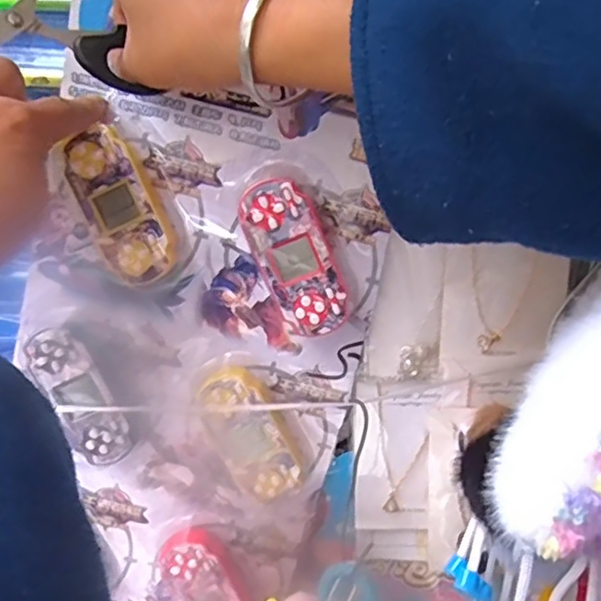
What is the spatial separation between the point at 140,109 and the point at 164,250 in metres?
0.081

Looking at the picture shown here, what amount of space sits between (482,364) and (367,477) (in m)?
0.102

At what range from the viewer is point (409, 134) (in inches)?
8.42

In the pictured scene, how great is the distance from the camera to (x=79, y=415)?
35.3 centimetres

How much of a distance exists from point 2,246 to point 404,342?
21.9 centimetres

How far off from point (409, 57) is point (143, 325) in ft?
0.741

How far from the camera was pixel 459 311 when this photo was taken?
35.0 cm

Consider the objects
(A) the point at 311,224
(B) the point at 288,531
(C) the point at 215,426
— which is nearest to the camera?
(A) the point at 311,224

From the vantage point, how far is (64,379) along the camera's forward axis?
0.350 m

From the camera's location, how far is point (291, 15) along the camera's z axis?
235 mm

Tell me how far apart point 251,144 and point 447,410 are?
0.641 ft

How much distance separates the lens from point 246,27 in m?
0.245

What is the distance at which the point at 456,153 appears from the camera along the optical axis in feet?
0.696

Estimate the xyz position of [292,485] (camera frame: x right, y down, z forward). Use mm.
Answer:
(-5, 110, 360)

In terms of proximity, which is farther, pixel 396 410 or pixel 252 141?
pixel 396 410

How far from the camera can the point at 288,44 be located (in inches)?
9.41

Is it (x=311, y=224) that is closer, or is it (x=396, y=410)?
(x=311, y=224)

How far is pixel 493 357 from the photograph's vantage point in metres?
0.357

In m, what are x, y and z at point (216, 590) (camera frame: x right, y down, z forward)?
(-0.052, 0.180, 0.376)

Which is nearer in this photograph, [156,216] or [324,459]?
[156,216]

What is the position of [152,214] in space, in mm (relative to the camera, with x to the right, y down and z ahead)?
(-80, -46, 327)

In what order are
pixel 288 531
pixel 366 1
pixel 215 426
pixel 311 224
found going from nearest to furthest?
pixel 366 1
pixel 311 224
pixel 215 426
pixel 288 531
